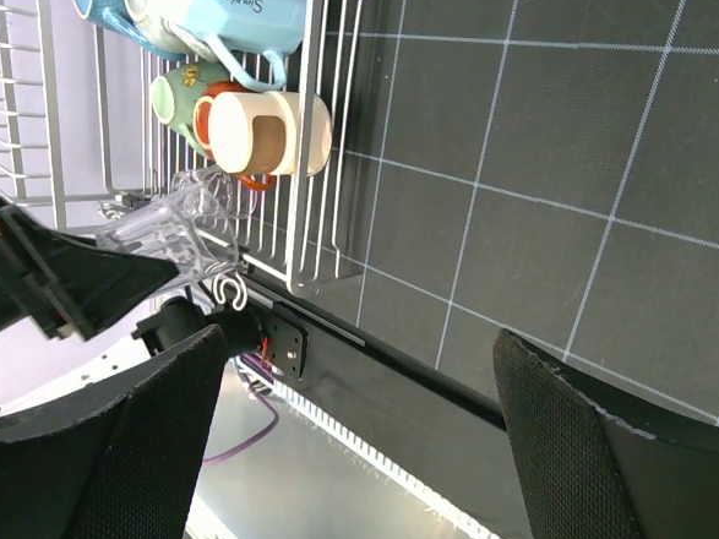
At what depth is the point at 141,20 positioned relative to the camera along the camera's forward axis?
461 millimetres

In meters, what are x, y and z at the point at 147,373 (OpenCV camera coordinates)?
(-0.045, 0.022, 0.103)

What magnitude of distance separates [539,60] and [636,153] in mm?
97

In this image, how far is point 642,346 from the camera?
0.332 m

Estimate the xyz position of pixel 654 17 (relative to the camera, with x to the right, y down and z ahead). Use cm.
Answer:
(18.4, -15.7, 29.5)

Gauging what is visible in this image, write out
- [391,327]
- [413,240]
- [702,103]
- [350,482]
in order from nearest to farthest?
[702,103] → [413,240] → [391,327] → [350,482]

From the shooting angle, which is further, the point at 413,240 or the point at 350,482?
the point at 350,482

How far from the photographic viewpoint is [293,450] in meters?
0.638

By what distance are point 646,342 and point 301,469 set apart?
0.464m

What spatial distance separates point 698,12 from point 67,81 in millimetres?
721

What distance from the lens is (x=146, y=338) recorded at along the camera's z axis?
1.735ft

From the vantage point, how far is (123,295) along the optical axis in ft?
1.156

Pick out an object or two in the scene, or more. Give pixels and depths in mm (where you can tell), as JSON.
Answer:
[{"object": "clear glass", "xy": [181, 218]}, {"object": "dish rack", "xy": [306, 230]}, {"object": "cream cup", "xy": [267, 132], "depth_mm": 386}, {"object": "light-blue mug", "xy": [261, 12], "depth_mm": 397}]

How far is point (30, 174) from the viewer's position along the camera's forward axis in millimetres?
640

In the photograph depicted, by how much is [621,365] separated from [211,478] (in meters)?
0.723

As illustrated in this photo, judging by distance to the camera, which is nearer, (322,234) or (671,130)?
(671,130)

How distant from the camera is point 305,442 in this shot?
0.618 metres

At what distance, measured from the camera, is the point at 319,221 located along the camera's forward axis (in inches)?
20.95
